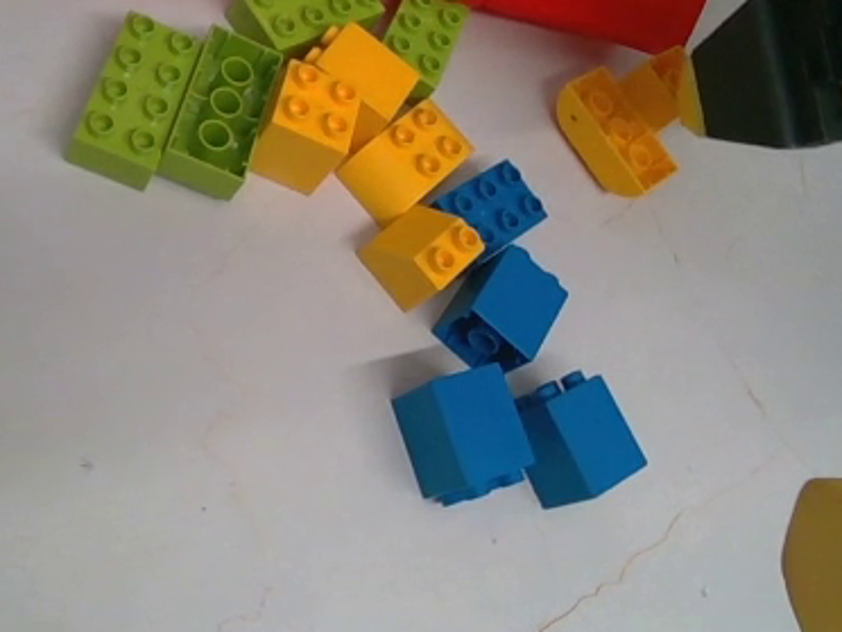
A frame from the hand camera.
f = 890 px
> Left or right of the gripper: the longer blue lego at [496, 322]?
right
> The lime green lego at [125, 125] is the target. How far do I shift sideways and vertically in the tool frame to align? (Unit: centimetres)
7.5 centimetres left / 4.3 centimetres down
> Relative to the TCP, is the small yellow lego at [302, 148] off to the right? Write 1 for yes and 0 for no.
0
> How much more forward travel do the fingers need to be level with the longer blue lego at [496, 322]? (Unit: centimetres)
around 21.6 centimetres
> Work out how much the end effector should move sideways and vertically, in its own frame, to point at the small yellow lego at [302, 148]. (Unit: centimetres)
1.2 centimetres left / 5.7 centimetres down
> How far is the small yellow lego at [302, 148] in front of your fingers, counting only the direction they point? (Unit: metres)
around 0.241 metres
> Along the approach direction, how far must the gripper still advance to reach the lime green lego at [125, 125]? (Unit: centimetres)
around 23.1 centimetres
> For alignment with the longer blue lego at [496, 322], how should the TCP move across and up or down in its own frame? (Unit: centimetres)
6.2 centimetres right / 11.7 centimetres down
